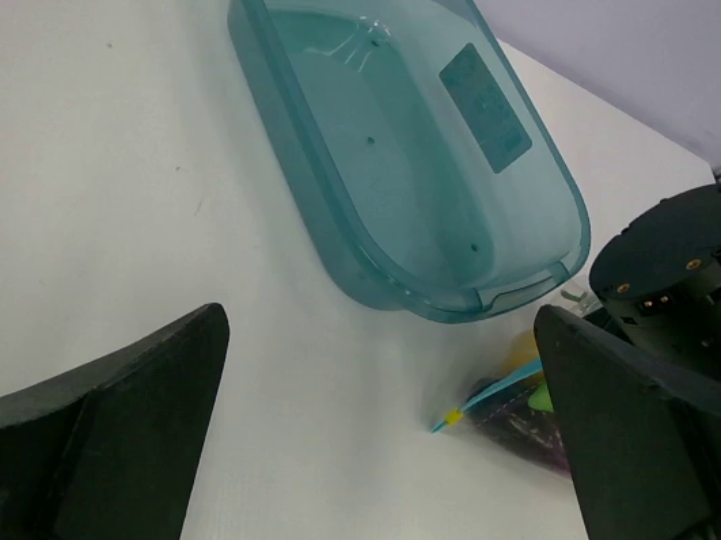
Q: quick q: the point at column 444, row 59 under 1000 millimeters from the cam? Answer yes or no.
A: Yes
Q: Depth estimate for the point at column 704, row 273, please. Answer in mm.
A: ~141 millimeters
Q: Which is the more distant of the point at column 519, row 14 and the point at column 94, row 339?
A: The point at column 519, row 14
